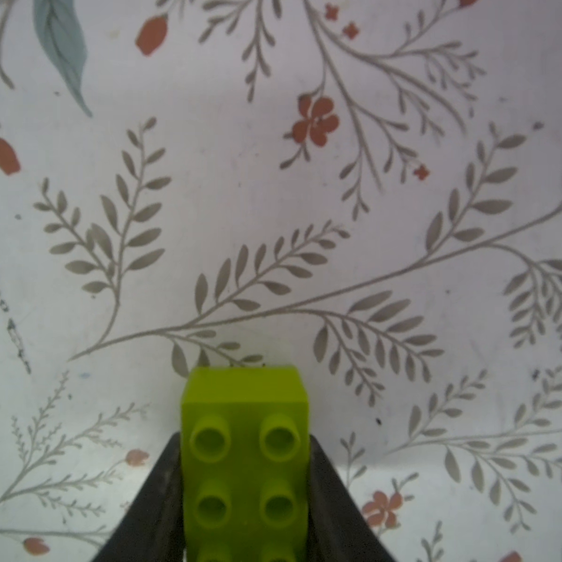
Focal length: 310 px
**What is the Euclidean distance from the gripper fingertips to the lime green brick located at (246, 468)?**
roughly 2.0 centimeters

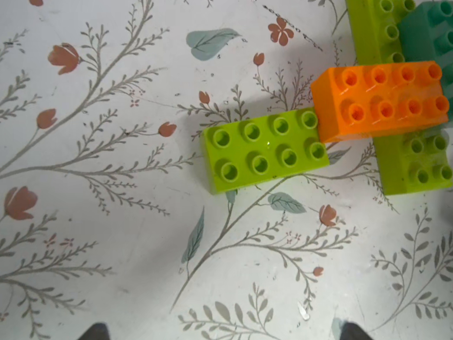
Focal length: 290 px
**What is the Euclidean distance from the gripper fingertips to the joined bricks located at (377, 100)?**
roughly 13.0 centimeters

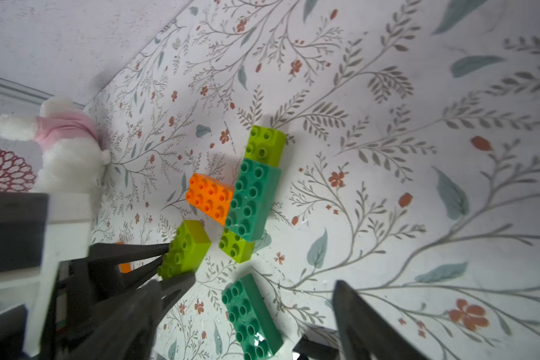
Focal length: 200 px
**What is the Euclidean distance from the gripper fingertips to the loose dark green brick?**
roughly 12.1 centimeters

